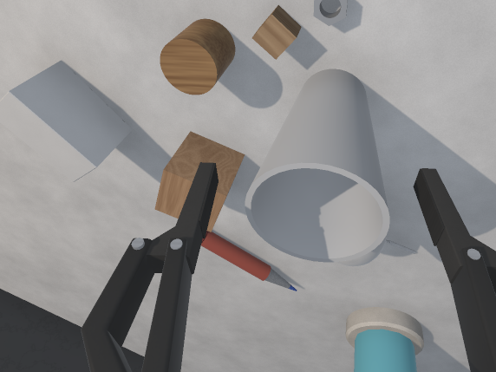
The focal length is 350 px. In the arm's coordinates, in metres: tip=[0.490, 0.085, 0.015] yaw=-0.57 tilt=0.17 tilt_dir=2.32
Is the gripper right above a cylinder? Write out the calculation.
Cylinder: at (198, 56)
Where the gripper would land: (330, 92)
Gap right in the picture: about -0.079 m
Gap up in the picture: about 0.034 m
Picture right, in the arm's axes = (cos(yaw), sin(yaw)) = (cos(-0.57), sin(-0.57)) = (0.842, -0.540)
Picture up, in the arm's axes = (-sin(yaw), cos(yaw)) = (0.540, 0.842)
Move = gap right * picture right + gap up * picture up = -0.079 * (0.842, -0.540) + 0.034 * (0.540, 0.842) = (-0.048, 0.071) m
Goal = tip + move = (0.490, 0.085) + (-0.048, 0.071) = (0.442, 0.156) m
Distance to move = sqrt((-0.048)^2 + 0.071^2) = 0.086 m
Lined up (within 0.02 m)? 0.086 >= 0.02, so no
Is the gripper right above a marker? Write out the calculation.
Marker: at (243, 259)
Where the gripper would land: (330, 92)
Gap right in the picture: about -0.074 m
Gap up in the picture: about -0.207 m
Picture right, in the arm's axes = (cos(yaw), sin(yaw)) = (cos(-0.57), sin(-0.57)) = (0.842, -0.540)
Picture up, in the arm's axes = (-sin(yaw), cos(yaw)) = (0.540, 0.842)
Move = gap right * picture right + gap up * picture up = -0.074 * (0.842, -0.540) + (-0.207) * (0.540, 0.842) = (-0.174, -0.134) m
Goal = tip + move = (0.490, 0.085) + (-0.174, -0.134) = (0.316, -0.049) m
Distance to move = sqrt((-0.174)^2 + (-0.134)^2) = 0.220 m
Lined up (within 0.02 m)? 0.220 >= 0.02, so no
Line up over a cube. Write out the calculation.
Cube: at (277, 32)
Where the gripper would land: (330, 92)
Gap right in the picture: about -0.034 m
Gap up in the picture: about 0.046 m
Picture right, in the arm's axes = (cos(yaw), sin(yaw)) = (cos(-0.57), sin(-0.57)) = (0.842, -0.540)
Picture up, in the arm's axes = (-sin(yaw), cos(yaw)) = (0.540, 0.842)
Move = gap right * picture right + gap up * picture up = -0.034 * (0.842, -0.540) + 0.046 * (0.540, 0.842) = (-0.004, 0.057) m
Goal = tip + move = (0.490, 0.085) + (-0.004, 0.057) = (0.486, 0.142) m
Distance to move = sqrt((-0.004)^2 + 0.057^2) = 0.057 m
Lined up already (within 0.02 m)? 0.057 >= 0.02, so no
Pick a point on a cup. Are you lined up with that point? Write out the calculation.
Cup: at (318, 197)
Where the gripper would land: (330, 92)
Gap right in the picture: about 0.002 m
Gap up in the picture: about -0.034 m
Picture right, in the arm's axes = (cos(yaw), sin(yaw)) = (cos(-0.57), sin(-0.57)) = (0.842, -0.540)
Picture up, in the arm's axes = (-sin(yaw), cos(yaw)) = (0.540, 0.842)
Move = gap right * picture right + gap up * picture up = 0.002 * (0.842, -0.540) + (-0.034) * (0.540, 0.842) = (-0.017, -0.030) m
Goal = tip + move = (0.490, 0.085) + (-0.017, -0.030) = (0.473, 0.055) m
Distance to move = sqrt((-0.017)^2 + (-0.030)^2) = 0.034 m
Lined up (within 0.02 m)? 0.034 >= 0.02, so no
